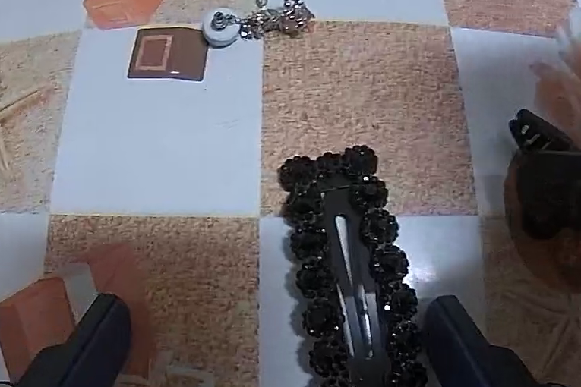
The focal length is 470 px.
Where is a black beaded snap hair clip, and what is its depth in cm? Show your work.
Position in the image: (357, 316)
Edge pixels: (305, 304), (409, 287)
Span in the image = √((409 − 305)² + (304 − 287)²) = 105 px
Physical span ≈ 2.8 cm
Depth = focal length × physical span ÷ span in the image = 470 × 2.8 ÷ 105 = 12.5 cm
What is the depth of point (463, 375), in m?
0.087
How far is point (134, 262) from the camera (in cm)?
12.7
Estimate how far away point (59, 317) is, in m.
0.122
